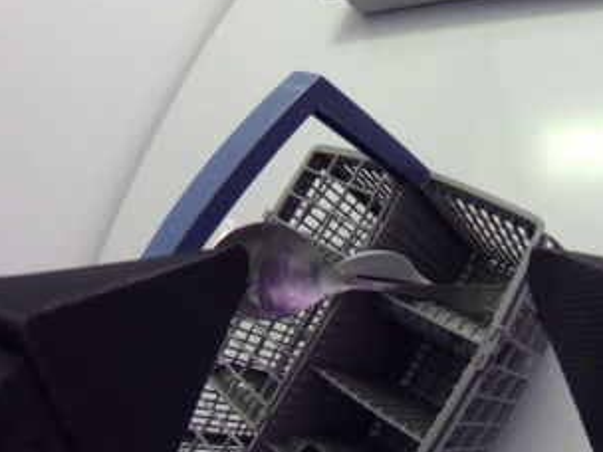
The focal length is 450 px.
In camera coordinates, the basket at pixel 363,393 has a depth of 8 inches.
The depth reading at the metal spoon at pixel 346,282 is 8 inches.
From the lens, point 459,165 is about 13 inches away.
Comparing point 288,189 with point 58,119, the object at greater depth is point 58,119.
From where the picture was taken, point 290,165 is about 18 inches away.
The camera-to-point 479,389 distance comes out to 7 inches.
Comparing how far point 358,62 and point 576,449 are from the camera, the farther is point 358,62.
